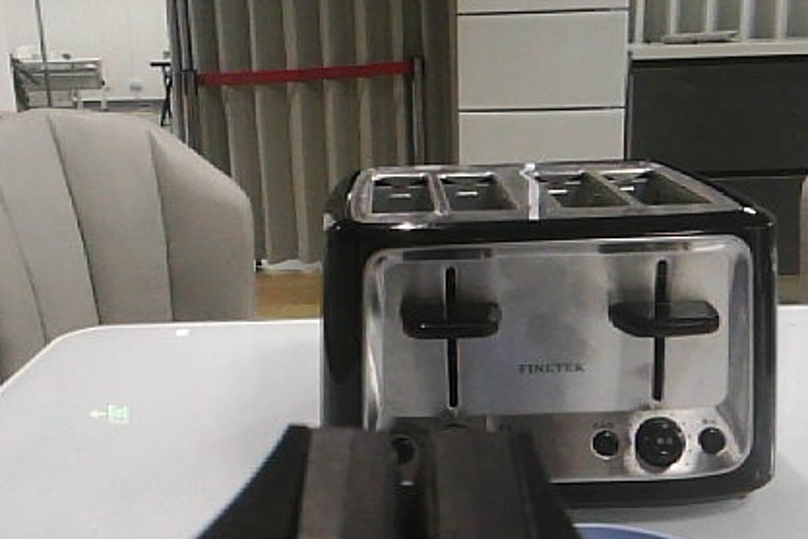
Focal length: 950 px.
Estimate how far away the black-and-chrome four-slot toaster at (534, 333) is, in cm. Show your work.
Real size: about 24.8 cm
Edges: (324, 333), (774, 333)
Size in the image = 774 - 324 = 450 px
Depth = focal length * real size / size in the image = 950 * 24.8 / 450 = 52.4 cm
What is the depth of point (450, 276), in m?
0.511
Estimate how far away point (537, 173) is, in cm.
67.0
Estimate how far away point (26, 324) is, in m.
1.433
